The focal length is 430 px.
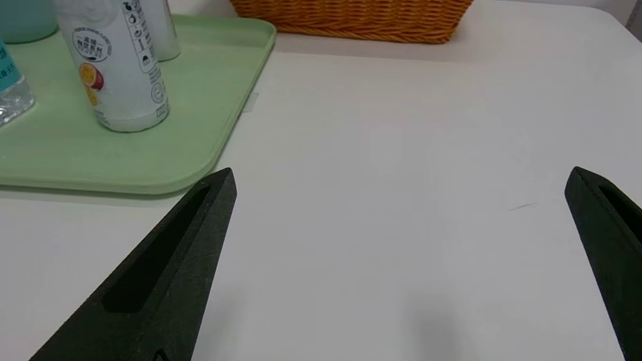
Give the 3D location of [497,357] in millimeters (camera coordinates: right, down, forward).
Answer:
(79, 80, 183)

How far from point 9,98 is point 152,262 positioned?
1.030 feet

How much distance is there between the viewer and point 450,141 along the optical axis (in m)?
0.312

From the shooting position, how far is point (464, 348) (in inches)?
7.37

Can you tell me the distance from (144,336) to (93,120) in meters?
0.308

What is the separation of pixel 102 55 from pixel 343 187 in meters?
0.170

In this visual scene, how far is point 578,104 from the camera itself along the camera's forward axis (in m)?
0.354

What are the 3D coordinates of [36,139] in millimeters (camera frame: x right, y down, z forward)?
(-196, -28, 319)

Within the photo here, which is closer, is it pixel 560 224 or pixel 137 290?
pixel 137 290

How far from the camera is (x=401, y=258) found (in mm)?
230

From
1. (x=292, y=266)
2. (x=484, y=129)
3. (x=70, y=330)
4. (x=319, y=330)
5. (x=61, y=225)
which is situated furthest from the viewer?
(x=484, y=129)

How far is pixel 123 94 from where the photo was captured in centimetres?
30.1

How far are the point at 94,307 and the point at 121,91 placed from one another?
0.255 metres

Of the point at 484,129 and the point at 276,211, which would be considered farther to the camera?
the point at 484,129

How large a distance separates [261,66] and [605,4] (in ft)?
1.564

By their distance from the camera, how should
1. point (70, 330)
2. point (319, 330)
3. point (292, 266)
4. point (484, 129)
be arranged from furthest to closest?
point (484, 129) → point (292, 266) → point (319, 330) → point (70, 330)

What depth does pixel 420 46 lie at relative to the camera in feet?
1.458

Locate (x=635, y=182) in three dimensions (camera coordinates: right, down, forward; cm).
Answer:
(21.4, 0.1, 27.4)

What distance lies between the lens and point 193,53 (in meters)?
0.422

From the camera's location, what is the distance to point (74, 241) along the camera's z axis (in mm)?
246

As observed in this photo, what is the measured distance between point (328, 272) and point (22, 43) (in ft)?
1.301

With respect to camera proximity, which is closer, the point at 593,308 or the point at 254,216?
the point at 593,308

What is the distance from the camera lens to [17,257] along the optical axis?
238 millimetres
